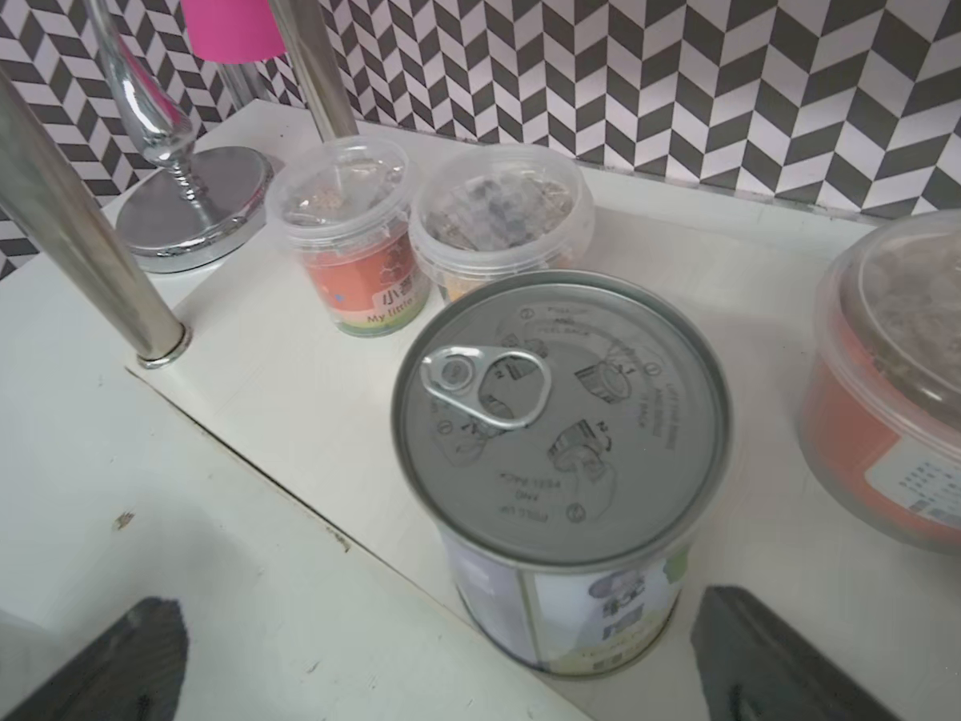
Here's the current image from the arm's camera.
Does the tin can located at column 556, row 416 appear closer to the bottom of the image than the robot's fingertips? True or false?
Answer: False
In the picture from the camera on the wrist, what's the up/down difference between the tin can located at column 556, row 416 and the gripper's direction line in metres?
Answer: Up: 0.010 meters
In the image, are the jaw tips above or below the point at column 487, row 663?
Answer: Above
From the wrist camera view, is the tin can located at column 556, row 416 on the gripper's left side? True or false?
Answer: False
